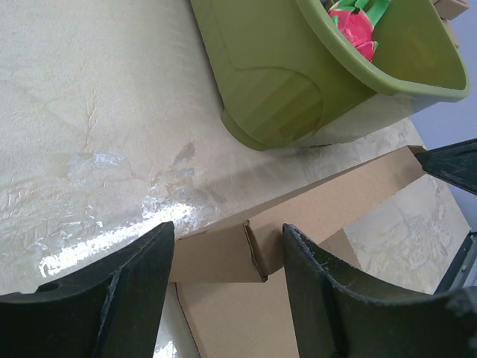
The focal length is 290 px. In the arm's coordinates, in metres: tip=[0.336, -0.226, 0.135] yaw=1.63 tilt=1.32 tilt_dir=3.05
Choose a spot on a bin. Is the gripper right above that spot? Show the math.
Bin: pixel (283, 82)
Where the gripper would land: (216, 234)
Gap right in the picture ~ 0.058 m
Gap up in the picture ~ 0.139 m
Picture right, in the arm's axes = (cos(yaw), sin(yaw)) = (cos(1.63), sin(1.63)) = (-0.059, 0.998)
Picture up, in the arm's axes = (-sin(yaw), cos(yaw)) = (-0.998, -0.059)
Move = gap right * picture right + gap up * picture up = 0.058 * (-0.059, 0.998) + 0.139 * (-0.998, -0.059) = (-0.142, 0.050) m
Goal = tip + move = (0.336, -0.226) + (-0.142, 0.050) = (0.194, -0.176) m
Distance to move = sqrt((-0.142)**2 + 0.050**2) = 0.151 m
Lined up (within 0.02 m)? 0.151 >= 0.02, so no
